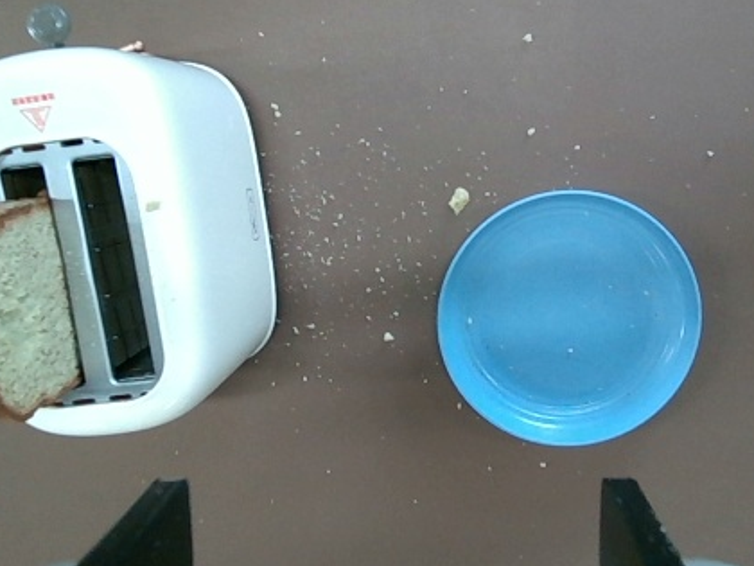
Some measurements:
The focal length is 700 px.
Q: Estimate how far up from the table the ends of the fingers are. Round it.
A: Approximately 0.38m.
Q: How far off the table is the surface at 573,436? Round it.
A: Approximately 0.02m.
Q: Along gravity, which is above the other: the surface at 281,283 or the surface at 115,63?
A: The surface at 115,63.
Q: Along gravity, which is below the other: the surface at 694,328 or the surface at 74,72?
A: The surface at 694,328.
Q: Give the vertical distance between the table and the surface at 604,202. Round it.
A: Approximately 0.02m.
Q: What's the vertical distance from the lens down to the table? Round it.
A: Approximately 0.54m.
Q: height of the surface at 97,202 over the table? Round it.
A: Approximately 0.14m.
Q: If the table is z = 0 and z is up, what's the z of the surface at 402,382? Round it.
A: Approximately 0.00m.
